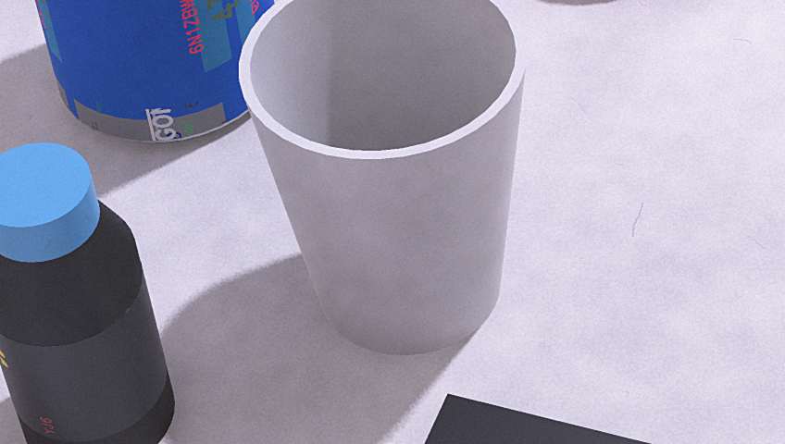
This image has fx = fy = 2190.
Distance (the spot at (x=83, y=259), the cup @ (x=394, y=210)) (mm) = 81
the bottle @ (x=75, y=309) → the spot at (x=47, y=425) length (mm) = 49
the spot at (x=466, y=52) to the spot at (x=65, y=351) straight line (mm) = 140
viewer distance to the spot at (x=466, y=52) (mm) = 612
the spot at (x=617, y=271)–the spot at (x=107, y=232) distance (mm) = 160
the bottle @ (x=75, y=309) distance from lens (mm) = 561
